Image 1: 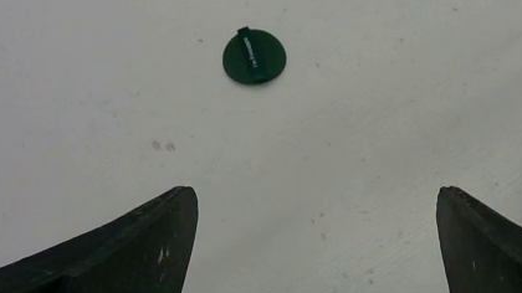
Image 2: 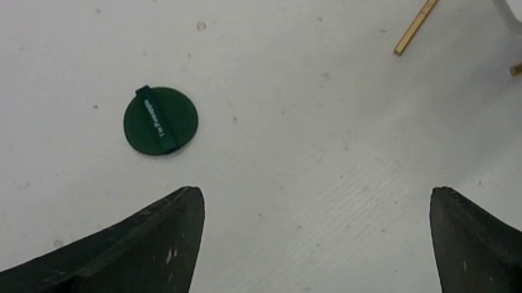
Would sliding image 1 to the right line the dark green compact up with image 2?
No
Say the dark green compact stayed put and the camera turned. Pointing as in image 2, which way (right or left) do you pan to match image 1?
Left
